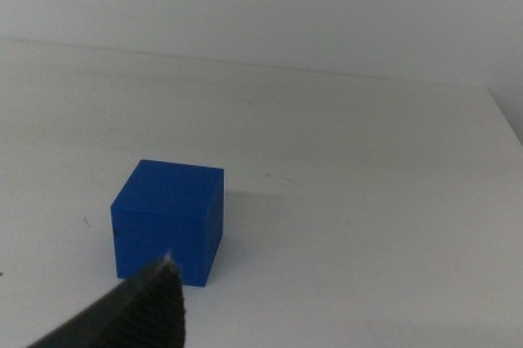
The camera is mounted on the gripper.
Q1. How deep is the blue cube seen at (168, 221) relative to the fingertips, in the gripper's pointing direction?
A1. 7.1 in

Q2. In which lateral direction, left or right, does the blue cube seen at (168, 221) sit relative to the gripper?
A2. Left

